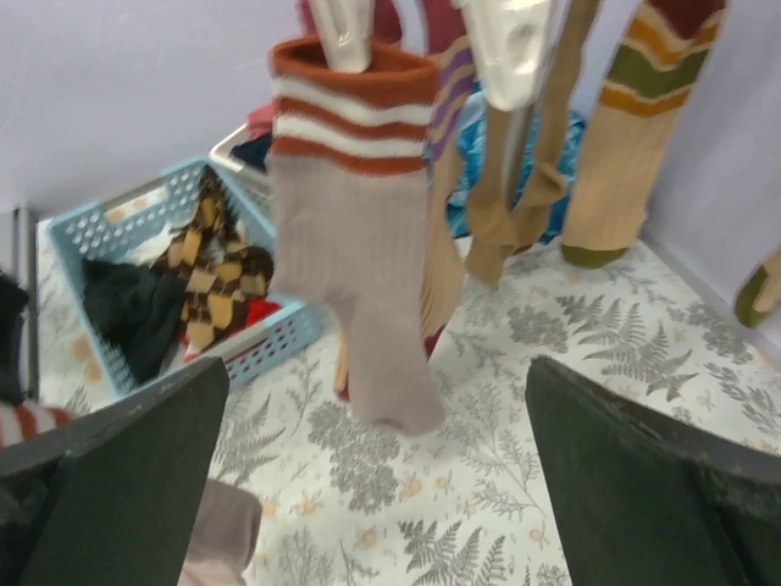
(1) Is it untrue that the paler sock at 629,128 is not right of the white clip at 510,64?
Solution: yes
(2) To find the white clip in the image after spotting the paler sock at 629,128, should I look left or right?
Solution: left
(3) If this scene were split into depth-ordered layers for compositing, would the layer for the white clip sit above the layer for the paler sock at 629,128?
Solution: yes
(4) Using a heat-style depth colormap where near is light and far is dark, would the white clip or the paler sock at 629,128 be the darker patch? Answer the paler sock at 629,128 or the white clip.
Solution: the paler sock
